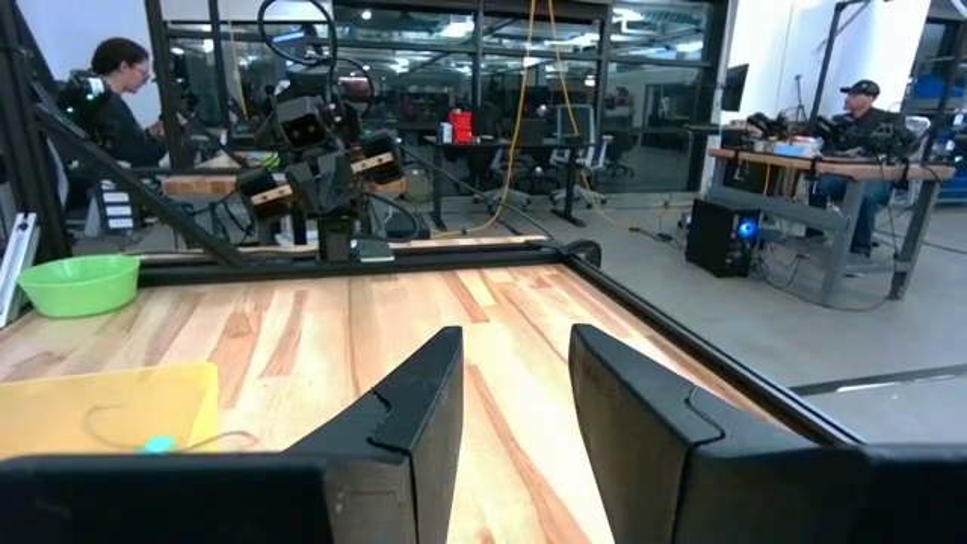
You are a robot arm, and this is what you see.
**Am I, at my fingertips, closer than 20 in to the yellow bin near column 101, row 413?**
Yep

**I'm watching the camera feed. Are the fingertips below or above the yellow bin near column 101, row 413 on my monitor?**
Above

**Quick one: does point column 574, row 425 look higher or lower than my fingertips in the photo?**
Lower

